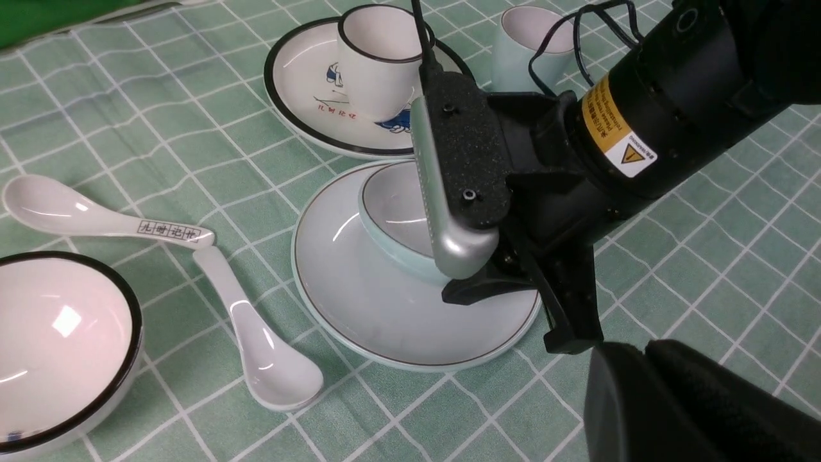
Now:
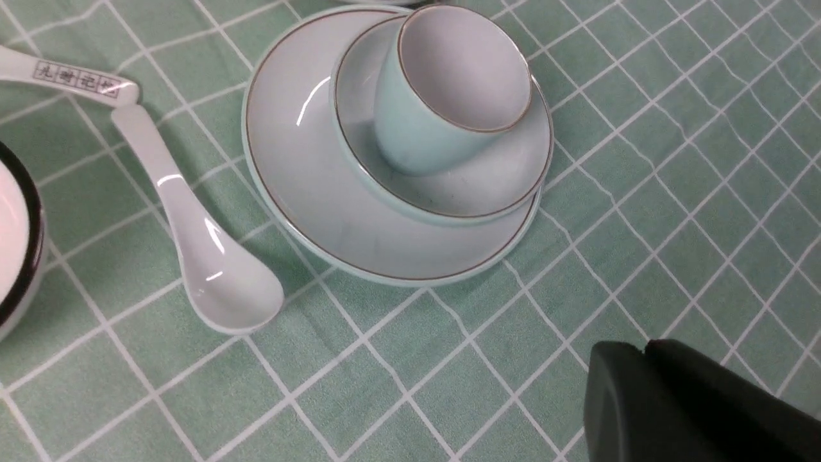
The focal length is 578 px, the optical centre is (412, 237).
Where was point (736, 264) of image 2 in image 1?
[744, 347]
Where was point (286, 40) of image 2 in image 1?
[325, 190]
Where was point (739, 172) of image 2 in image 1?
[736, 267]
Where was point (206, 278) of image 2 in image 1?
[260, 368]
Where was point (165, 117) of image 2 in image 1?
[234, 253]
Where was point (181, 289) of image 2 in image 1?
[243, 384]
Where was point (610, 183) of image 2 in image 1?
[610, 283]
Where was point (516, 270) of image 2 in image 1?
[528, 358]
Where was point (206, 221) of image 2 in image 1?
[263, 328]
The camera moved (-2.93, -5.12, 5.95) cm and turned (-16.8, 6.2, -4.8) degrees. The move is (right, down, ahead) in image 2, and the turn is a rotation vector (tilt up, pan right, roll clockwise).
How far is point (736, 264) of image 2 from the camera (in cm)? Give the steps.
In image 1: (744, 347)
Lens distortion: small
With the camera's turn undone = (744, 347) rotated by (16.8, -6.2, 4.8) degrees = (658, 198)
Parallax in x = 658 − 736 = -78 px
Pixels from centre = 658 − 412 = 246 px
Depth = (focal length × move right − pixels from centre × move ahead) / parallax = (578 × (-2.93) − 246 × 5.95) / (-78) = (-1693.54 − 1463.7) / (-78) = -3157.24 / (-78) = 40.5 cm
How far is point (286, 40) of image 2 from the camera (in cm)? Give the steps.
In image 1: (325, 190)
Lens distortion: small
With the camera's turn undone = (325, 190) rotated by (16.8, -6.2, 4.8) degrees = (263, -4)
Parallax in y = -4 − 40 = -44 px
Pixels from centre = -4 − 237 = -241 px
Depth = (focal length × move down − pixels from centre × move ahead) / parallax = (578 × (-5.12) − (-241) × 5.95) / (-44) = (-2959.36 − (-1433.95)) / (-44) = -1525.41 / (-44) = 34.7 cm
